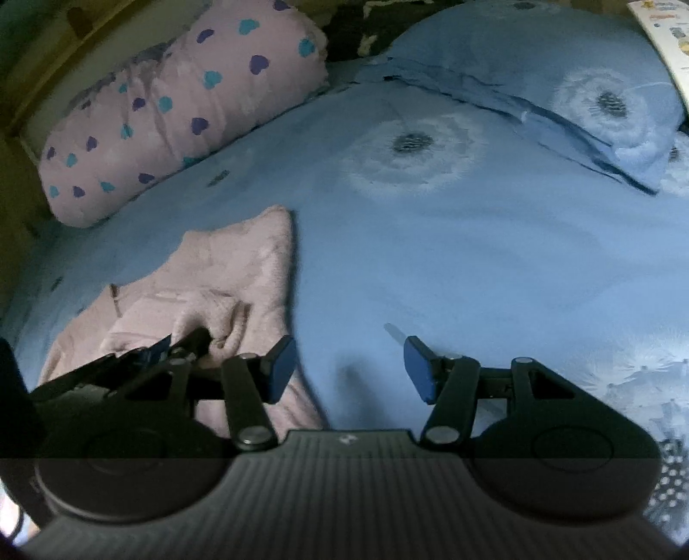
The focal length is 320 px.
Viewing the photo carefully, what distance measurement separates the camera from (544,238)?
0.206 metres

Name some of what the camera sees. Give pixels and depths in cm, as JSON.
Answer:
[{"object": "blue pillow", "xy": [538, 78], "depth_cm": 27.6}, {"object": "cardigan", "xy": [241, 267], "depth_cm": 29.5}, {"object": "blue flowered sheet", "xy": [474, 267], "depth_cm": 21.3}]

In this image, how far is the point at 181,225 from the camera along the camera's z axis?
0.462 m

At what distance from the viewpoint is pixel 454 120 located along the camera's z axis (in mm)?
360

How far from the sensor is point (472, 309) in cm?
19.2

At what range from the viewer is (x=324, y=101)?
2.054 feet

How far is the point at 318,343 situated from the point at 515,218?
179mm

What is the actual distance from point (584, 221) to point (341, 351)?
8.27 inches

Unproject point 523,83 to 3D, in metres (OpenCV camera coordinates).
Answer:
(0.208, -0.219, 0.294)

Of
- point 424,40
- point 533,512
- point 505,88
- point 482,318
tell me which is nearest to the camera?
point 533,512

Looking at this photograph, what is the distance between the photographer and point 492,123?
0.328 m

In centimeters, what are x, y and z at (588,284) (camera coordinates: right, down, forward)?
(15.7, 1.2, 16.7)

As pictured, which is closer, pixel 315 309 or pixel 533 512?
pixel 533 512

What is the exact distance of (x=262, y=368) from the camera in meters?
0.101

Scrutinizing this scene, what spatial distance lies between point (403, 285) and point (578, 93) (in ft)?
0.912

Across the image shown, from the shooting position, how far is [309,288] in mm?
259

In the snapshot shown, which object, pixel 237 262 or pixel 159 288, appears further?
pixel 159 288
